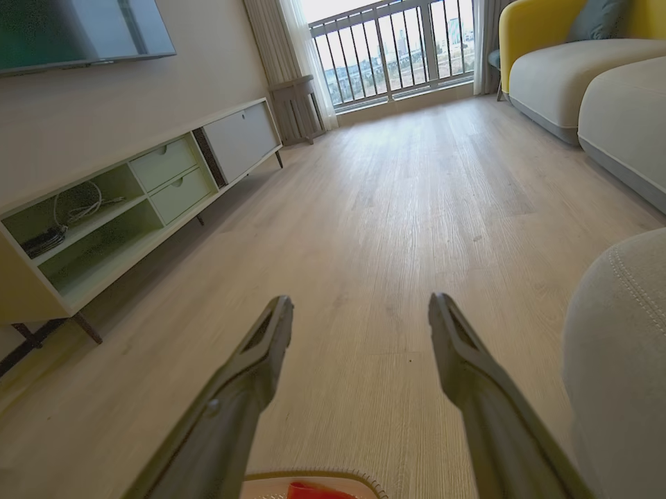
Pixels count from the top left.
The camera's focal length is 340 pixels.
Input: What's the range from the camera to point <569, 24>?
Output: 2.052 m
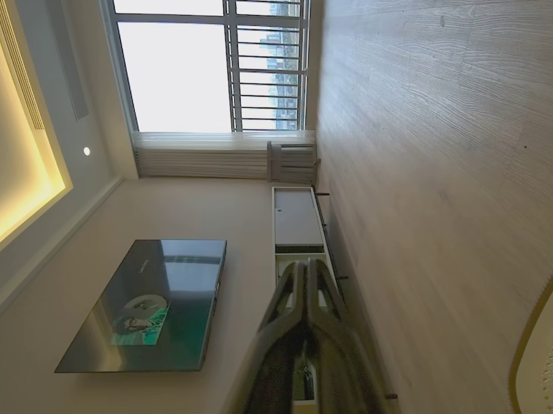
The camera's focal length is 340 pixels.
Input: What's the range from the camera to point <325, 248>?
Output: 2.106 m
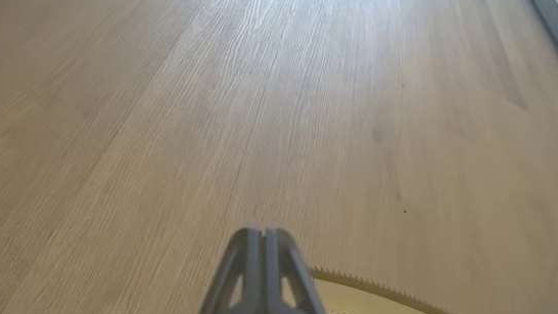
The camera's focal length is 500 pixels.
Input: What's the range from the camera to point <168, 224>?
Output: 0.656 m
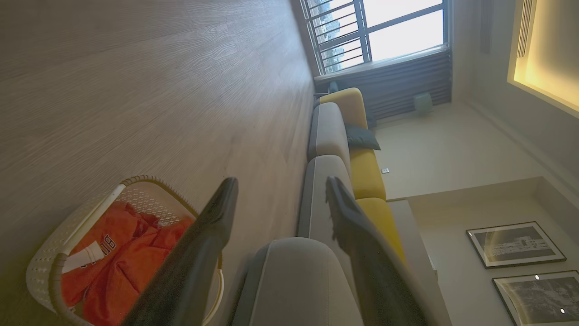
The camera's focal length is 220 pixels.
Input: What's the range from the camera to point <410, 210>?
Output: 2.346 m
